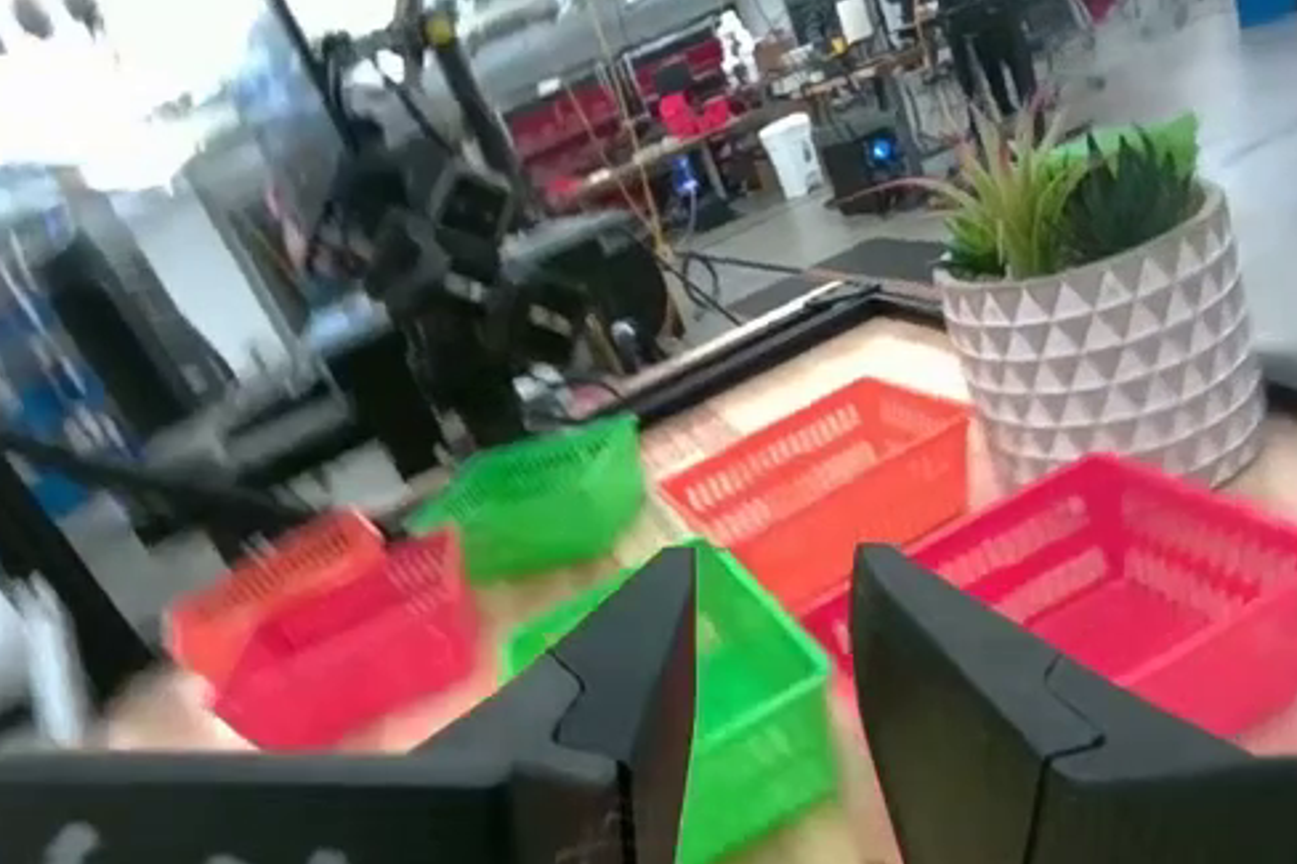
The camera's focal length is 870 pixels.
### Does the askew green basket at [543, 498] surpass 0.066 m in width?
Yes.

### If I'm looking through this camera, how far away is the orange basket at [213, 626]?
0.627 m.

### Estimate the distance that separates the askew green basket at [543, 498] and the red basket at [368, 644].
0.149 m.

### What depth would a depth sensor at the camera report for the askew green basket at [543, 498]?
0.597 m.

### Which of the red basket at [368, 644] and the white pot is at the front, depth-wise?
The white pot.

